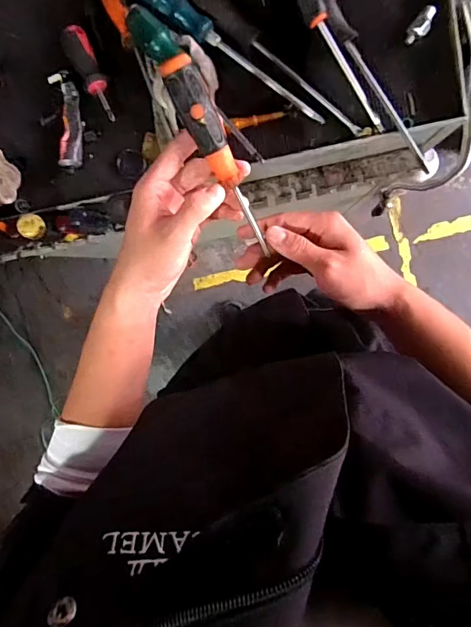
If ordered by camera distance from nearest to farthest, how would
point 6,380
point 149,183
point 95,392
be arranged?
point 149,183
point 95,392
point 6,380

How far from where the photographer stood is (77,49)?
1.516 ft

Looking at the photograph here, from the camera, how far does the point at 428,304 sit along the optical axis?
0.372 m

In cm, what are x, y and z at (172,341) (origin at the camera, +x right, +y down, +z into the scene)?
(-22.4, 9.9, 152.1)

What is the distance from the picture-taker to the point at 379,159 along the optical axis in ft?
1.711

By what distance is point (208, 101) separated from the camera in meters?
0.317

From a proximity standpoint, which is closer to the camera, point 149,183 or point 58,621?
point 58,621

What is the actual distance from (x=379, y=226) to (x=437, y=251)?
204 mm

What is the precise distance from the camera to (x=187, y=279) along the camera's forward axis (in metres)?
1.497

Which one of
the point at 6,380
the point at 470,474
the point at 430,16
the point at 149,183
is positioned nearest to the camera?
the point at 470,474

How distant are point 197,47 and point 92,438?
0.401 metres

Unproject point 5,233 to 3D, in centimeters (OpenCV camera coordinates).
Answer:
(-26.4, -9.2, 48.7)

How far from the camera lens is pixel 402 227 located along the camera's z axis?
141.4 cm

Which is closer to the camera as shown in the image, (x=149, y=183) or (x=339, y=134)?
(x=149, y=183)

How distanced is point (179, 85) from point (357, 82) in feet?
0.731

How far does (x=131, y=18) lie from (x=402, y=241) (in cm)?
118.1

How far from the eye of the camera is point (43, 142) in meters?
0.498

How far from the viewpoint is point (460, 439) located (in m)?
0.287

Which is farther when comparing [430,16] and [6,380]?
[6,380]

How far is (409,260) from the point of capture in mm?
1423

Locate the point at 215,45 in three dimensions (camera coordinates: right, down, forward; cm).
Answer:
(-2.1, -27.9, 44.6)

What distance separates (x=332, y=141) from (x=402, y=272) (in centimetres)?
108.0

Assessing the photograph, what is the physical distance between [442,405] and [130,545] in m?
0.225
